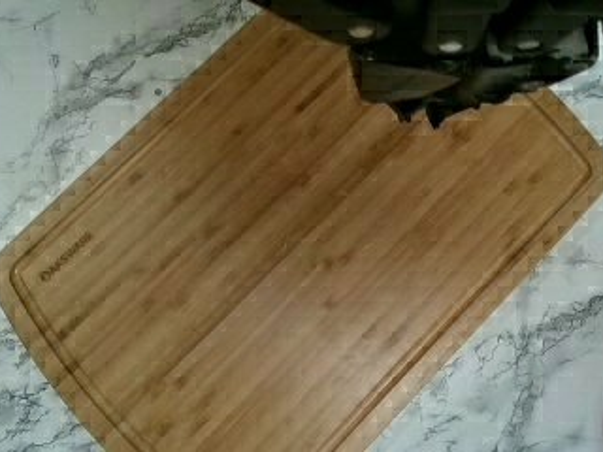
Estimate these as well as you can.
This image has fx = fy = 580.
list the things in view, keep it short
cutting board, marble-patterned surface, black gripper
In the actual world, the point at x=268, y=355 is how far from the point at x=14, y=373?
19.0 cm
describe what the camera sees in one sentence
A wooden cutting board with a groove around its edge lies at an angle on a white and grey marble-patterned surface, with part of a black gripper at the top.
Kindly provide the distance between the point at x=313, y=81 and the cutting board near x=306, y=255.
13.8 cm
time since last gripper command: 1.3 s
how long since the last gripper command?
1.3 s
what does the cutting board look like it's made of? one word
wood
